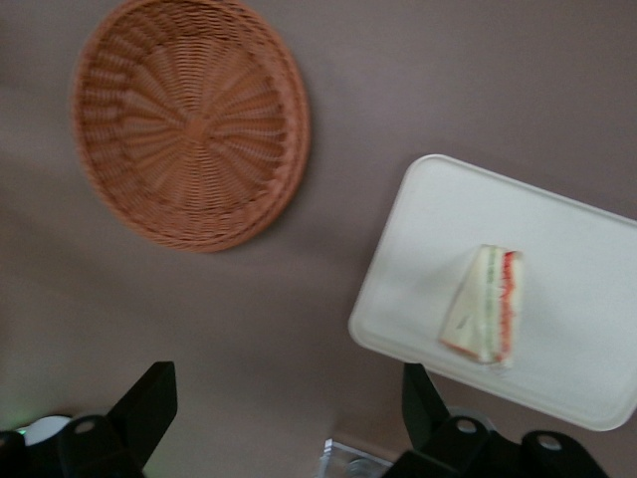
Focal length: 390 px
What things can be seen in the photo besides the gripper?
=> A round wicker basket, a white tray, a wrapped sandwich-like wedge, a clear plastic object and a partly visible white object
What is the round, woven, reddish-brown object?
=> A wicker basket
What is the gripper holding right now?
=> Nothing
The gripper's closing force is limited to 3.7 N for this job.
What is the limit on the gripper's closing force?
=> 3.7 N
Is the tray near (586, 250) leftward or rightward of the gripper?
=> right
